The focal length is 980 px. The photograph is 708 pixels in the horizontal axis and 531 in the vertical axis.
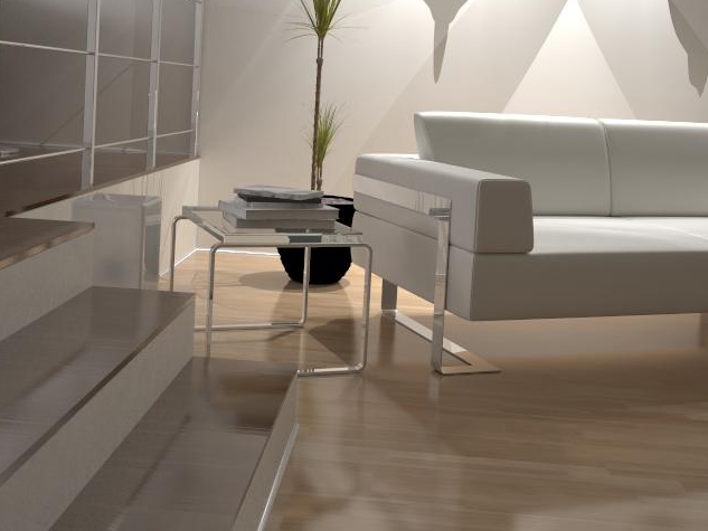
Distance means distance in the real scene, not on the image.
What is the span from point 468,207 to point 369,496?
37.6 inches

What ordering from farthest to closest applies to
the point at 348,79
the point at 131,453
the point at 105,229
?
1. the point at 348,79
2. the point at 105,229
3. the point at 131,453

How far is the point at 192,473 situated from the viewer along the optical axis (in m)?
1.67

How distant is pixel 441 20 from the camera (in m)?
4.40

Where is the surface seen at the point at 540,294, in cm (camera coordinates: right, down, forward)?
(52, 8, 276)

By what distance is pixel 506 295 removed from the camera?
2.72 meters

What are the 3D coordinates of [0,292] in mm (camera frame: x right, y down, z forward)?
(-647, 48, 1796)

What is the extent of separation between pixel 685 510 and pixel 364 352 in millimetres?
1034

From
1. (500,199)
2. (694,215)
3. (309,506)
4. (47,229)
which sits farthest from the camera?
(694,215)

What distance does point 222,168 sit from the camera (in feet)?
15.0

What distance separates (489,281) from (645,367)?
0.70 meters

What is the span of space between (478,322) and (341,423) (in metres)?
1.22

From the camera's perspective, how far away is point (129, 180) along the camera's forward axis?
3.44 metres

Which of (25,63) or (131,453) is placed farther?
(25,63)

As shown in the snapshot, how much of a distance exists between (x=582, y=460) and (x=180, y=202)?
2.46 metres

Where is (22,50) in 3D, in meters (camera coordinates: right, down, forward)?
(-1.58, -1.02, 4.54)

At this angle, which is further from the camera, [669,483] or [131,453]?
[669,483]

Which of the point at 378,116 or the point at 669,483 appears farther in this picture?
the point at 378,116

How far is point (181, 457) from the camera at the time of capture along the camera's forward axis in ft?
5.68

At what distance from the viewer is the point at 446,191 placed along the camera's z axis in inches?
110

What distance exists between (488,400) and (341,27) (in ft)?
7.64

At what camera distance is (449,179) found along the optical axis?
2783mm

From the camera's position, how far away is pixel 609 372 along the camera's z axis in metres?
2.99
